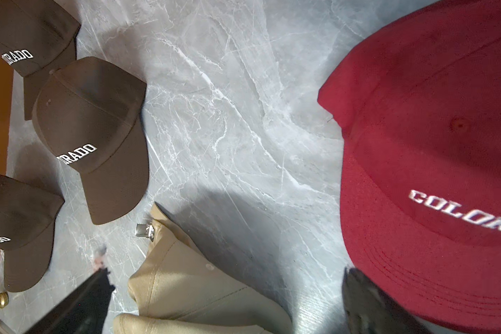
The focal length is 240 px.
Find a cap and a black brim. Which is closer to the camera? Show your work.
Cap: pixel (91, 98), depth ≈ 30.3 cm
Black brim: pixel (114, 186), depth ≈ 35.5 cm
Comparison: 30.3 < 35.5
Answer: cap
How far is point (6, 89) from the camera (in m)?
0.577
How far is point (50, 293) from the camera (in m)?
0.471
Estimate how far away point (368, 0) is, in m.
0.239
